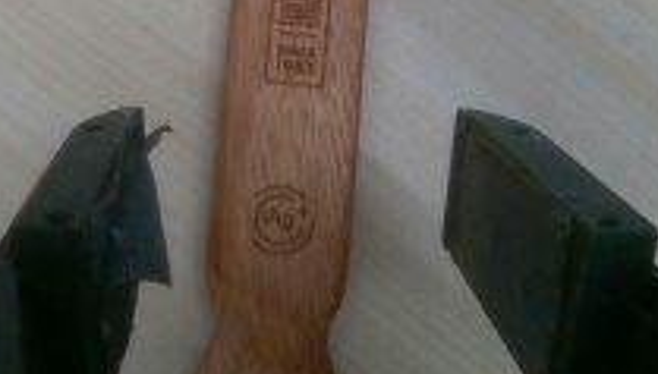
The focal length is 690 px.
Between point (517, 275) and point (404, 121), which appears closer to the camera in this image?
point (517, 275)

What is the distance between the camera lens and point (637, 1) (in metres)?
0.146

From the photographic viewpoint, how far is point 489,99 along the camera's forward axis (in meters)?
0.141

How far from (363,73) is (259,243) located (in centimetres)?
3.9

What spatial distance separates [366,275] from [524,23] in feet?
0.196

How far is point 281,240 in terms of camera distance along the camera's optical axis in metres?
0.127

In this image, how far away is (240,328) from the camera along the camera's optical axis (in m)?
0.125

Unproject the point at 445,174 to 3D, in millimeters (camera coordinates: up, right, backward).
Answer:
(3, 22, -139)

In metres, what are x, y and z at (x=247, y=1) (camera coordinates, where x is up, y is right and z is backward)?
(0.036, -0.016, -0.129)

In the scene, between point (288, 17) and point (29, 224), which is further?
point (288, 17)

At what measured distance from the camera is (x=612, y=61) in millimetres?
145

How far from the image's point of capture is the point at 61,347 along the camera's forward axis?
0.071 meters

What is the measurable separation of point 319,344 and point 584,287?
63 millimetres

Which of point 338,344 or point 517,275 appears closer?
point 517,275

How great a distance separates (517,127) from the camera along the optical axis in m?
0.095

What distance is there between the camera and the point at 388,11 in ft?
0.452

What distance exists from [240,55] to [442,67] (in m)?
0.041

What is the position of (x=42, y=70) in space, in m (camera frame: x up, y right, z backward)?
(0.023, -0.056, -0.126)

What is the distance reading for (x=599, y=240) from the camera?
7.3 cm

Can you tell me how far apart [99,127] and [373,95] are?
0.061 metres
